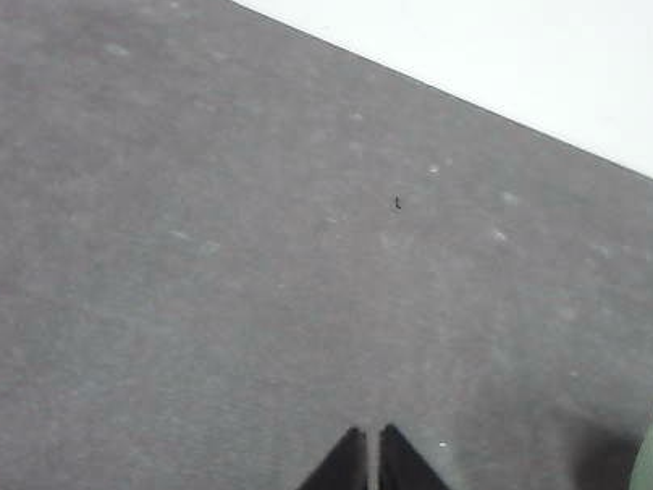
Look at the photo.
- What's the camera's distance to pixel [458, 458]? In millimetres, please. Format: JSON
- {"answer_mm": 303}
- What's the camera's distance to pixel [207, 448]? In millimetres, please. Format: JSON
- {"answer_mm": 261}
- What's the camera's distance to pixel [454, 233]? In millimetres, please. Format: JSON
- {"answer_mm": 472}
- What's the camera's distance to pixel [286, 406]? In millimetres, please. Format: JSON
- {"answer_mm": 291}
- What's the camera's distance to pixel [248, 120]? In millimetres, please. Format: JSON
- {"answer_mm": 495}
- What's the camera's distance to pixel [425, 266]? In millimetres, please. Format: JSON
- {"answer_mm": 424}
